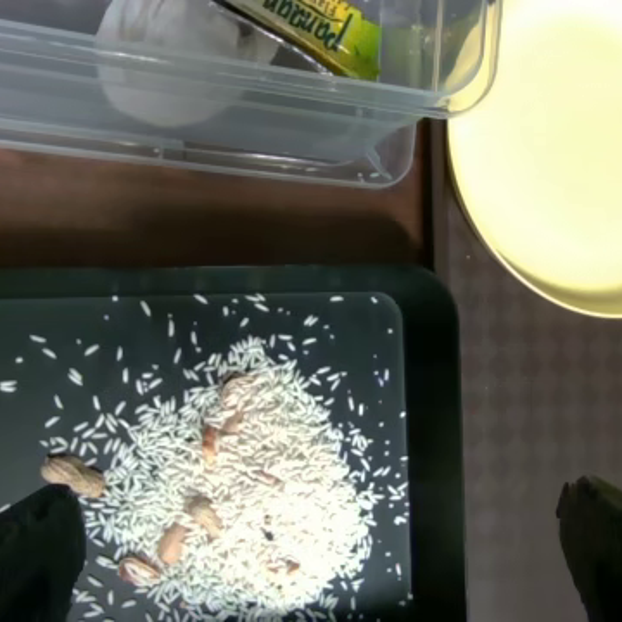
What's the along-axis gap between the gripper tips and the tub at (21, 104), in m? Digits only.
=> 0.164
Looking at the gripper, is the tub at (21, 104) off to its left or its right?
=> left
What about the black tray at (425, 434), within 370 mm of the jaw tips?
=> yes
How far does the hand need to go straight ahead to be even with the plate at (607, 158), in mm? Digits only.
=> 247
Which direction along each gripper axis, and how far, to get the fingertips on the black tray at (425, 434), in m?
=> right 0.054, down 0.102 and forward 0.149
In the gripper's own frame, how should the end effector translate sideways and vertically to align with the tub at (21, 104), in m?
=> left 0.117 and up 0.049
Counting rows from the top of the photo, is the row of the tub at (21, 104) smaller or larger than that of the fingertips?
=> smaller
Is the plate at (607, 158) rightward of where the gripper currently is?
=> yes
